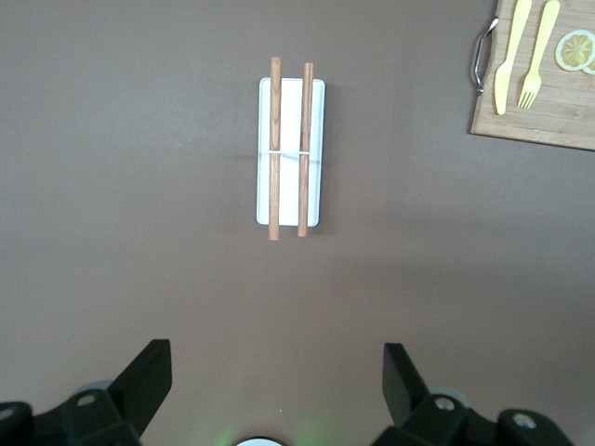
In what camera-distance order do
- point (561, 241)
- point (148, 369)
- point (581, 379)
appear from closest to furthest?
point (148, 369) < point (561, 241) < point (581, 379)

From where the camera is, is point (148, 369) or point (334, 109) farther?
point (334, 109)

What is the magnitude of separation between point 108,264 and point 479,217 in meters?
0.660

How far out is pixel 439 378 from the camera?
0.671m

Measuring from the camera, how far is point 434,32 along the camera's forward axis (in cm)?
56.9

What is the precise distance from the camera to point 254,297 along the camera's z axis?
0.651m

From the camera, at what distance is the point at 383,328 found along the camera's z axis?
2.154ft

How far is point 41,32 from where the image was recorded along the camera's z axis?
1.900ft

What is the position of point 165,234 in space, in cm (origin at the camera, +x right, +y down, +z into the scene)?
(-23.7, 1.3, 63.4)

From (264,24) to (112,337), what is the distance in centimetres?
61.5

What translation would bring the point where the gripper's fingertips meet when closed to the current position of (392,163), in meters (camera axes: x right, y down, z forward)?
(0.166, -0.170, 0.442)

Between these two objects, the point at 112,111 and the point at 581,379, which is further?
the point at 581,379

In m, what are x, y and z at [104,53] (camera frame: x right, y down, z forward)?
(-0.320, -0.284, 0.583)

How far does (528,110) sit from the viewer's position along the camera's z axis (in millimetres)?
573

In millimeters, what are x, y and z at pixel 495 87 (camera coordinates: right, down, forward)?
(308, -220, 565)

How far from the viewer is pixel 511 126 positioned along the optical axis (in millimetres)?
579

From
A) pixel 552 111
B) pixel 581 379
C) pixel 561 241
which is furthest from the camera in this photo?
pixel 581 379

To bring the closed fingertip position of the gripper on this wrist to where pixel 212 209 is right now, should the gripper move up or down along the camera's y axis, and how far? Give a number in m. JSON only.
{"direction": "up", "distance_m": 0.092}

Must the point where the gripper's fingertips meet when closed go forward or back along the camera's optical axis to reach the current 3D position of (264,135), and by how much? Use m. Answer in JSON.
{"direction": "forward", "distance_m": 0.435}

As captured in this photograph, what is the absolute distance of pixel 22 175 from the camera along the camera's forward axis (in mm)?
619

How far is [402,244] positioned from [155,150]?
0.453 meters

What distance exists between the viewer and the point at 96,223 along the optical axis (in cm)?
63.2

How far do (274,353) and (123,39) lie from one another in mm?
597

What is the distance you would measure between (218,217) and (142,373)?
0.514 m

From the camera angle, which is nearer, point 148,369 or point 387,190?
point 148,369

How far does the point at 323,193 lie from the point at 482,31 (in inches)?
14.18

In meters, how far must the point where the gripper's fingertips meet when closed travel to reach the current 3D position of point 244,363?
0.554
